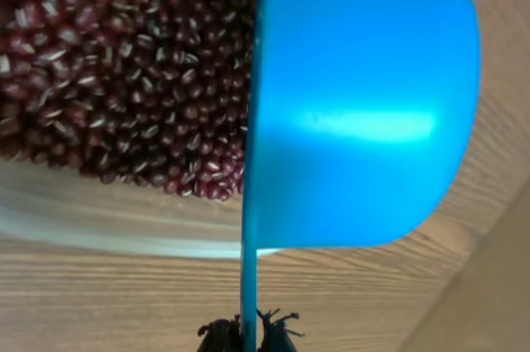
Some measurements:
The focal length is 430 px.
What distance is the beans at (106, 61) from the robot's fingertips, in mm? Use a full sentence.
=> The separation between the fingertips and the beans at (106, 61) measures 98 mm.
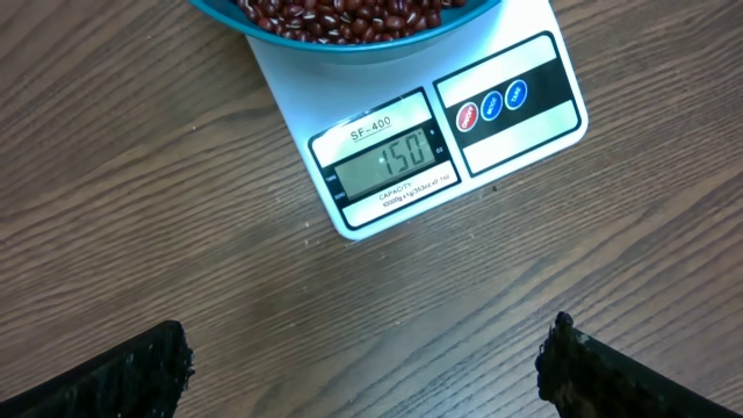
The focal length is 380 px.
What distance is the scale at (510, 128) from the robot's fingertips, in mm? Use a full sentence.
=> The separation between the fingertips and the scale at (510, 128) measures 155 mm.
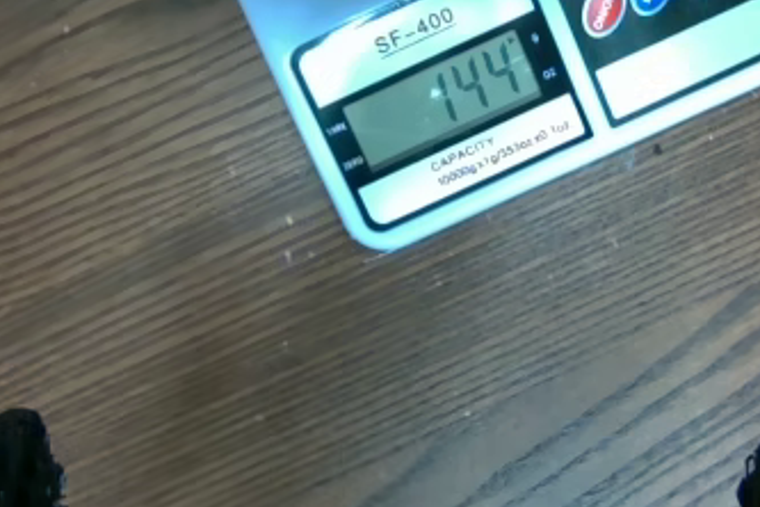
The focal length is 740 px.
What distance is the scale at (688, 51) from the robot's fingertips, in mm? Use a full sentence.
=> The separation between the fingertips and the scale at (688, 51) measures 153 mm.
